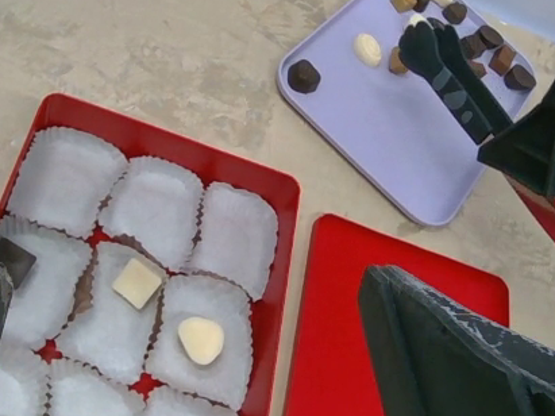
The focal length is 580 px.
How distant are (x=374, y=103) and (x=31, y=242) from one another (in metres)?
0.36

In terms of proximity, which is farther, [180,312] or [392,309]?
[180,312]

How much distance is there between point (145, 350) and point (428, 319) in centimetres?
31.3

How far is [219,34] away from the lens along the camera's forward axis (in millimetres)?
545

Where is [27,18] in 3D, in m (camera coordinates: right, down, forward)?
(-0.211, -0.160, 0.464)

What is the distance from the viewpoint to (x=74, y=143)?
1.402 feet

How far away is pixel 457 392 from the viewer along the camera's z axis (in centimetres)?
10.3

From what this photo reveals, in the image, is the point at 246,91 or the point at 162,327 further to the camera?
the point at 246,91

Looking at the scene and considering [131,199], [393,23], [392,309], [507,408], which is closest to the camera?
[507,408]

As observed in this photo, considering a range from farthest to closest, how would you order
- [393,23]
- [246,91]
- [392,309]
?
[393,23] > [246,91] > [392,309]

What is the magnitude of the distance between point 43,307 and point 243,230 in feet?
0.52

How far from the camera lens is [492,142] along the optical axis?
0.45m

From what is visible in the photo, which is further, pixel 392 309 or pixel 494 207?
pixel 494 207

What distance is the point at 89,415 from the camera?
1.205 feet

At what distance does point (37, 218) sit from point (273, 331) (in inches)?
7.18

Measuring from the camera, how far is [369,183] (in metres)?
0.55

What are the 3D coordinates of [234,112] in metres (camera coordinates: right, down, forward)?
(-0.040, -0.086, 0.517)

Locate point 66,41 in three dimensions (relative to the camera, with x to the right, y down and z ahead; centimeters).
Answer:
(-17.9, -14.2, 47.2)

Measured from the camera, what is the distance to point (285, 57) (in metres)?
0.56

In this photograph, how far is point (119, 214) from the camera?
0.42 metres

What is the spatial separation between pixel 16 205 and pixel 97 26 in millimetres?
188

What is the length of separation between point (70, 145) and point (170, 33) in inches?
6.29

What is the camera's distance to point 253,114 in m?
0.53
